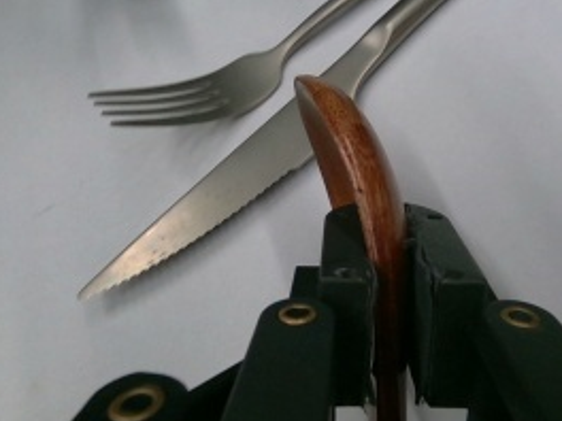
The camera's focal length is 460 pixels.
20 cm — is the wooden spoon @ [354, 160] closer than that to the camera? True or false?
true
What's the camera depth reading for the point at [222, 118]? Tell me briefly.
The scene depth at the point at [222, 118] is 16.1 cm.
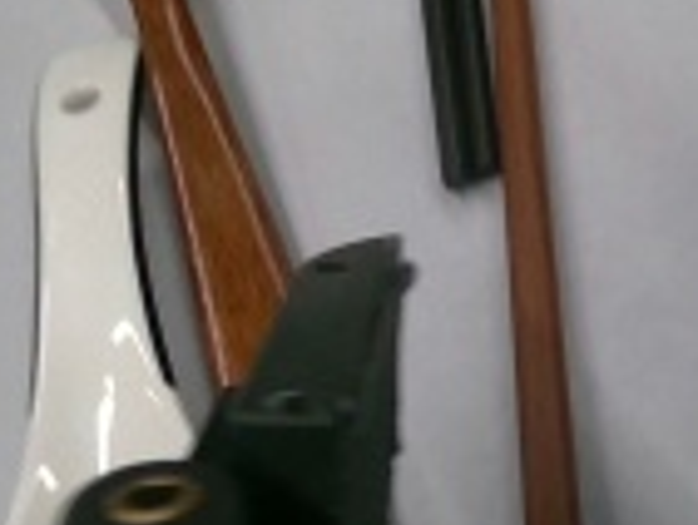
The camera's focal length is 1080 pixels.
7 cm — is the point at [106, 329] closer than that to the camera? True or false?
false
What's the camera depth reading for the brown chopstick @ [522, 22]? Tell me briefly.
The scene depth at the brown chopstick @ [522, 22] is 16.4 cm.
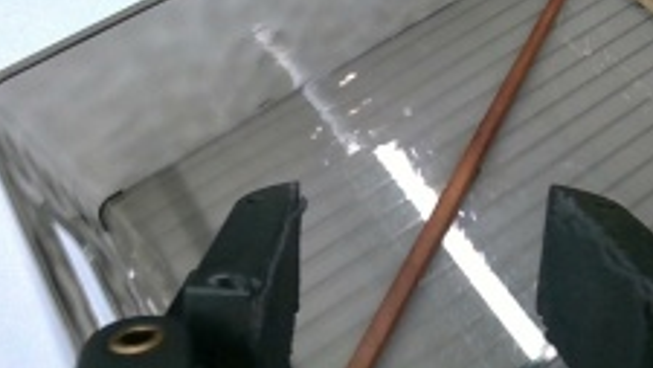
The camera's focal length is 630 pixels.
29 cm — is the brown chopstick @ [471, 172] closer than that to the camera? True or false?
true
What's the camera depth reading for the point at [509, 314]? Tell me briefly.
The scene depth at the point at [509, 314] is 21.1 cm.
